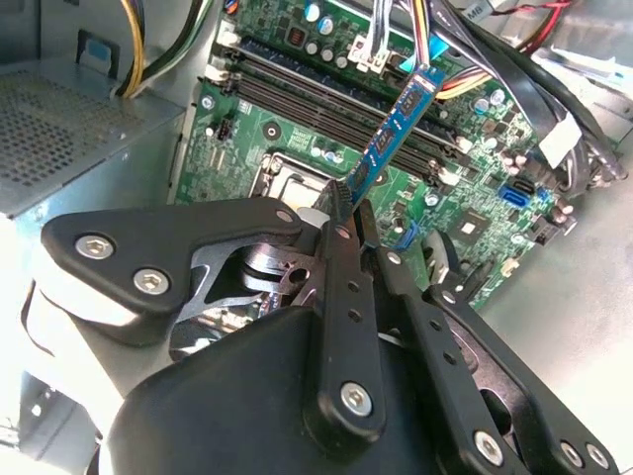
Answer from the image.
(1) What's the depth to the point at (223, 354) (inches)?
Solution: It's 2.8 in away.
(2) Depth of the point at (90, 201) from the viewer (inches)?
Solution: Its depth is about 7.1 in.
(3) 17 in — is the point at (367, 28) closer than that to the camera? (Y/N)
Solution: Y.
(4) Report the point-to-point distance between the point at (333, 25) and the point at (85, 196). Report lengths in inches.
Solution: approx 6.1 in
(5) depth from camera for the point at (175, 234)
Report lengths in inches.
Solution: 3.5 in, roughly.
